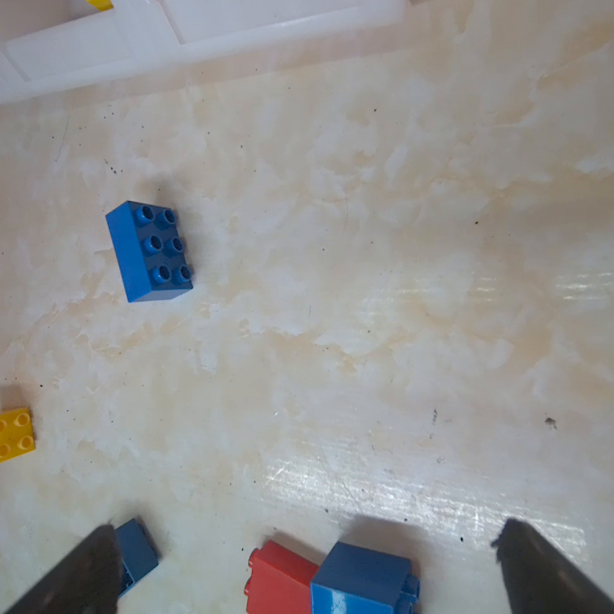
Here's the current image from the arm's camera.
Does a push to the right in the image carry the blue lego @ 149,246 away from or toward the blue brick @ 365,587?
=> Toward.
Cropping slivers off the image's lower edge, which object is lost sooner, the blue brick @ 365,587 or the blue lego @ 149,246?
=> The blue brick.
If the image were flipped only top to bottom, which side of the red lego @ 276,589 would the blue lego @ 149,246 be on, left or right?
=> Left.
